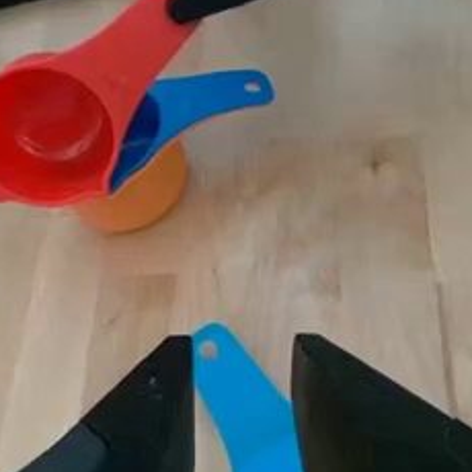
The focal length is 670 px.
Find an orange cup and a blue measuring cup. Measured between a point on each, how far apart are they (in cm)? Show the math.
Orange cup: at (134, 206), depth: about 38.5 cm
Blue measuring cup: at (185, 99), depth: about 37.4 cm
Offset in the image plane: about 6.6 cm
Depth offset = 38.5 - 37.4 = 1.1 cm
Distance = sqrt(offset in the image plane^2 + depth offset^2) = sqrt(6.6^2 + 1.1^2) = 6.7 cm
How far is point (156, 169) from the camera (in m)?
0.376
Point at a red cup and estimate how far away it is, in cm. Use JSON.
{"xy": [52, 107], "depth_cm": 33.1}
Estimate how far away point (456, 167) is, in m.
0.360
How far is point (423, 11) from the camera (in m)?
0.425
